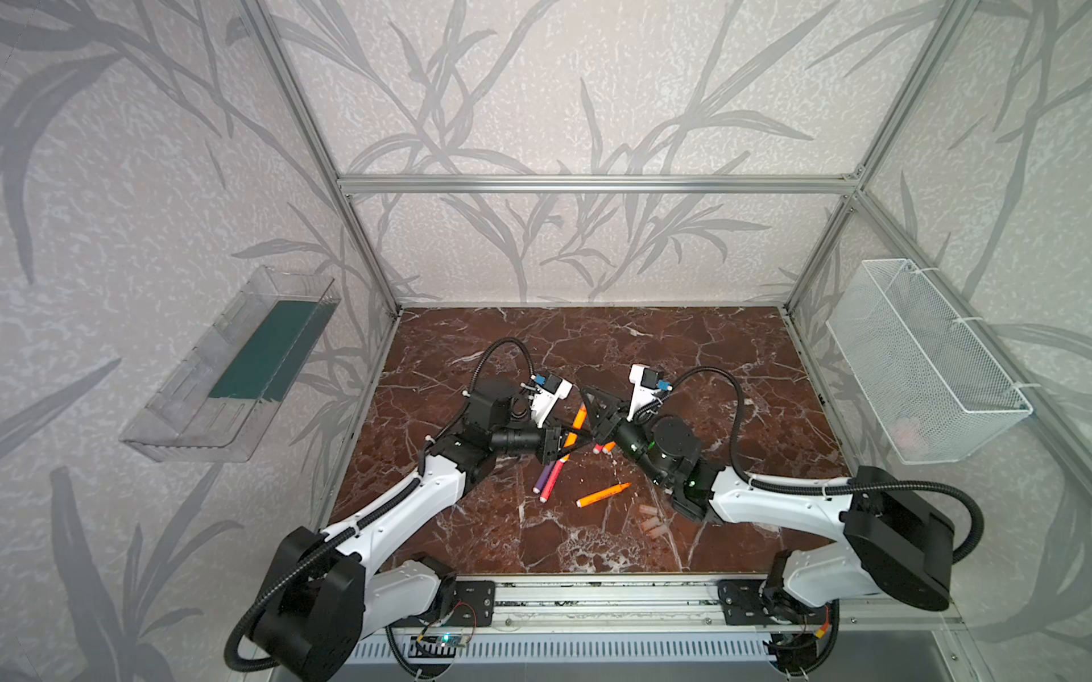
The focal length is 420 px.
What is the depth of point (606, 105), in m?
0.862
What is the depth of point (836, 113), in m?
0.873
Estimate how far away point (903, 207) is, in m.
0.873
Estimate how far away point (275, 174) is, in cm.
80.2
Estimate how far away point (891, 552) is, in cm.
42.5
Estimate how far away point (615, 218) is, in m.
1.068
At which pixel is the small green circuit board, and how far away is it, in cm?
(441, 645), 72.2 cm
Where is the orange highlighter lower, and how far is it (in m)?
(592, 497), 0.878 m
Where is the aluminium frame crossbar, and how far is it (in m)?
(348, 186), 0.956 m
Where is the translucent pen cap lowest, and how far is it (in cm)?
(652, 524), 84.0 cm
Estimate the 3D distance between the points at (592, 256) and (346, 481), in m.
0.804
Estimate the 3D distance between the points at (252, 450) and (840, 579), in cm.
81.5
